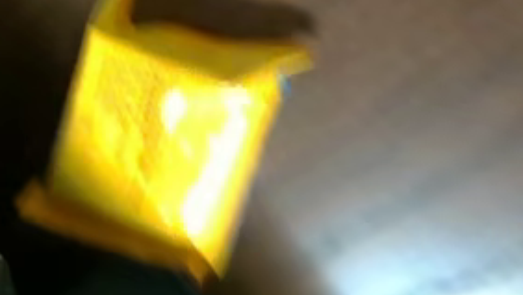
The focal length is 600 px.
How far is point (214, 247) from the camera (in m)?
0.167
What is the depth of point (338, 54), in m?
0.165
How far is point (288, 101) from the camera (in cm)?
17.1
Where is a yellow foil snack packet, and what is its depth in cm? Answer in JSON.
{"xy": [177, 89], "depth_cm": 14.9}
